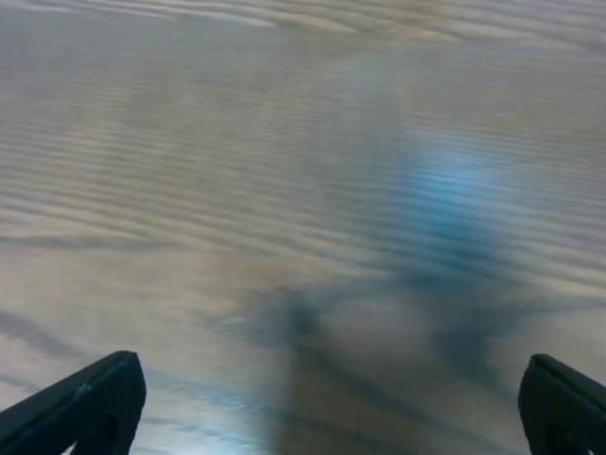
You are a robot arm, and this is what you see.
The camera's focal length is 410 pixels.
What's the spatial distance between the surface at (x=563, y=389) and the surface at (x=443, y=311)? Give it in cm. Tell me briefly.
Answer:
About 13.0 centimetres, straight-line.
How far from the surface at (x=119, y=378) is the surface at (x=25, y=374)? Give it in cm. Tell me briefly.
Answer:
Looks like 15.9 centimetres.
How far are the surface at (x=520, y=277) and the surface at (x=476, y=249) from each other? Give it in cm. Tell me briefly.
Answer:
About 2.6 centimetres, straight-line.
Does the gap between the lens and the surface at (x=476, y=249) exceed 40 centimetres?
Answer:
No
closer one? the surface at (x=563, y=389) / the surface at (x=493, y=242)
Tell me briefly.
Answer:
The closer one is the surface at (x=563, y=389).
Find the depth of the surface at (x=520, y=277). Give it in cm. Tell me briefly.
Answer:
Depth: 20.6 centimetres.
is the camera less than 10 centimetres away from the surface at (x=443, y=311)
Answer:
No
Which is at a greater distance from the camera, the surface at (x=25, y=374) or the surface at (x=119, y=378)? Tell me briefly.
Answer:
Probably the surface at (x=25, y=374).
